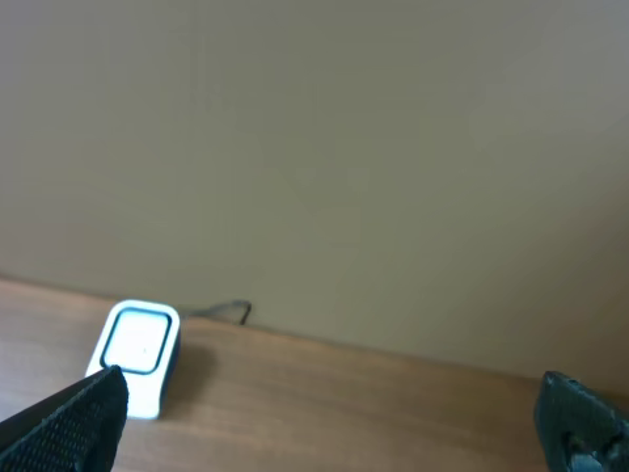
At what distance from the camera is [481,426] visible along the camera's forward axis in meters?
0.605

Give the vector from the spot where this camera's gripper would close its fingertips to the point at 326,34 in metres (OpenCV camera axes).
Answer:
(0.008, -0.215, 0.285)

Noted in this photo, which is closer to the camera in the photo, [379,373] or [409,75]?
[409,75]

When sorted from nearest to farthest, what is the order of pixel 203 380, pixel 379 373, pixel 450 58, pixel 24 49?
pixel 450 58, pixel 24 49, pixel 203 380, pixel 379 373

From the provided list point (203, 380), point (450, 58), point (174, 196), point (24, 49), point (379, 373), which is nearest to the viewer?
point (450, 58)

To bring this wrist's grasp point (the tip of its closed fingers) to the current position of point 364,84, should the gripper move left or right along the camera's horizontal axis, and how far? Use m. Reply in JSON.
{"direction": "right", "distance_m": 0.045}

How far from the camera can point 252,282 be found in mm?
612

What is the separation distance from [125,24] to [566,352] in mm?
714

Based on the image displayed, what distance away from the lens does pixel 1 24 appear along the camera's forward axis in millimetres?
417

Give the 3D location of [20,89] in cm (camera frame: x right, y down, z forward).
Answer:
(-31.2, -15.5, 46.0)

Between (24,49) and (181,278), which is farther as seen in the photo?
(181,278)

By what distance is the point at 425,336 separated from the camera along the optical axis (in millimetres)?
645

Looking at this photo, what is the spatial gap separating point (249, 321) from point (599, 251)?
0.493 metres

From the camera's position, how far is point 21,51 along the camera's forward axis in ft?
1.418

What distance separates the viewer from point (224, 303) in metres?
0.652

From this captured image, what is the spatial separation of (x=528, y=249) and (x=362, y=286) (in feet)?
0.715

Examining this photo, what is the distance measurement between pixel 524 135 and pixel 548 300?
10.34 inches

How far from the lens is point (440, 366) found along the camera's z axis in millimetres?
677

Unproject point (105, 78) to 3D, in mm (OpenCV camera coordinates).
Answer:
(-212, -161, 438)

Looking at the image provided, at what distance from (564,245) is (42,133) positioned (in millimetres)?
624

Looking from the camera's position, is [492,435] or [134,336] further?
[492,435]

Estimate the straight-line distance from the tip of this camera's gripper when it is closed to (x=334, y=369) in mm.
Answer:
572

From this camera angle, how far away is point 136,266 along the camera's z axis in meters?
0.623

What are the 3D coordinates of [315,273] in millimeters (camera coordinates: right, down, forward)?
(2, 51, 584)

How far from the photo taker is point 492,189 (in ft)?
1.511

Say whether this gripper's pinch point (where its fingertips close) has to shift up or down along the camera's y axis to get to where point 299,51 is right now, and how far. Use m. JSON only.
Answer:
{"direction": "up", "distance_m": 0.206}

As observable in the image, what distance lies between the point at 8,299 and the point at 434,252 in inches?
24.48
